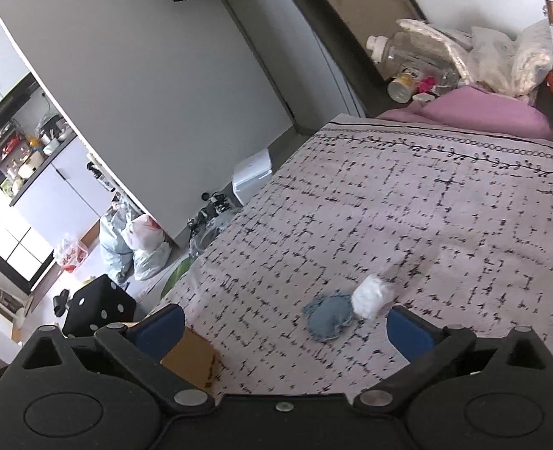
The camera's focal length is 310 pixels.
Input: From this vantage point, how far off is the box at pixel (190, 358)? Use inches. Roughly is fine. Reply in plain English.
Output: Along the camera's viewing axis, the box at pixel (190, 358) is 14 inches out.
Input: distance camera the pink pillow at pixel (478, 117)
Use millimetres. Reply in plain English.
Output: The pink pillow at pixel (478, 117) sits 450 millimetres from the camera.
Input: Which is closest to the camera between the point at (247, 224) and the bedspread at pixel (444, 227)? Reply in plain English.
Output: Checking the point at (247, 224) against the bedspread at pixel (444, 227), the one with less depth is the bedspread at pixel (444, 227).
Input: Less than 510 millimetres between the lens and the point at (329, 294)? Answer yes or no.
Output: Yes
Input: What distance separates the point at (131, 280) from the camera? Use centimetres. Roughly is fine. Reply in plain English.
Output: Seen from the camera, the point at (131, 280) lies at a depth of 152 centimetres.
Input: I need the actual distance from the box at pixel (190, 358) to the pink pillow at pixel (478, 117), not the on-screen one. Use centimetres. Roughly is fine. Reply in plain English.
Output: The vector from the box at pixel (190, 358) to the pink pillow at pixel (478, 117) has a length of 59 centimetres.
